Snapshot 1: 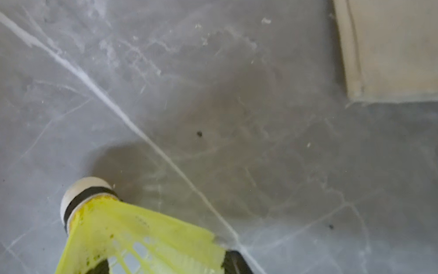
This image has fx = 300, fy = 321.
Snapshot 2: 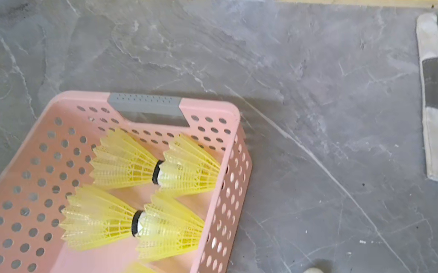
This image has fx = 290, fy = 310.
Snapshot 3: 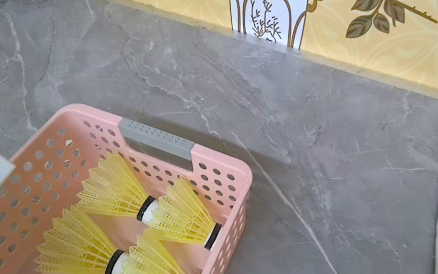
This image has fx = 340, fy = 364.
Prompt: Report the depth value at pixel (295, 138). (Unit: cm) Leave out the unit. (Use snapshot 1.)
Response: 14.7

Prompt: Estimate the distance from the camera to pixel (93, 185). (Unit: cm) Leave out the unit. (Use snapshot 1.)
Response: 13.5

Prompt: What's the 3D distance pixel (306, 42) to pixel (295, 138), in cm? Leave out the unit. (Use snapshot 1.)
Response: 4.2

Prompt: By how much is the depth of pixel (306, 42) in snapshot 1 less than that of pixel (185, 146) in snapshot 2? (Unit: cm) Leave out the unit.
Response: 19.0

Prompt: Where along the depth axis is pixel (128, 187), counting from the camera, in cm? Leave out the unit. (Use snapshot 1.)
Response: 14.7

